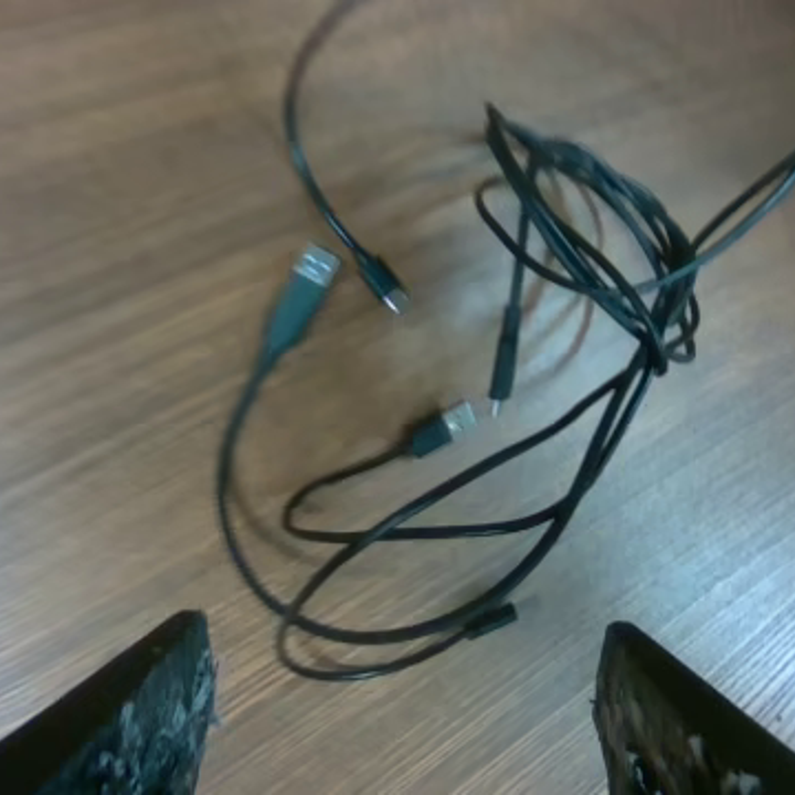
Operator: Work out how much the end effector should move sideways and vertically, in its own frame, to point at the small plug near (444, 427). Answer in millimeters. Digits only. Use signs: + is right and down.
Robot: 13, 70
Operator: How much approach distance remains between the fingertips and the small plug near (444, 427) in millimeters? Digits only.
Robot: 194
